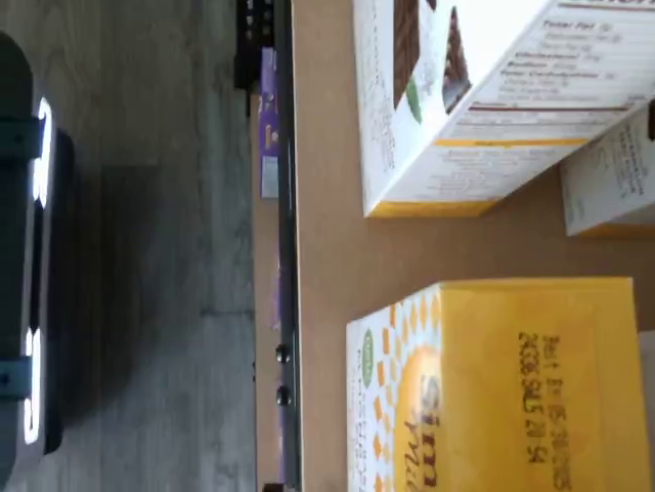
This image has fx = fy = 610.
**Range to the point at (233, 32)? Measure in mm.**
That's 1062 millimeters.

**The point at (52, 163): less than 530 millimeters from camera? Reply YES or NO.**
NO

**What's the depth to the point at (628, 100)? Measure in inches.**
I'd estimate 6.2 inches.

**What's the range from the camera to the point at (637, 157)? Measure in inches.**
It's roughly 9.1 inches from the lens.

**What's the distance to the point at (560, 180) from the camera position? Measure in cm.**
Approximately 28.8 centimeters.

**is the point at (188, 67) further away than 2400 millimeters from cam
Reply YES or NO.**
NO

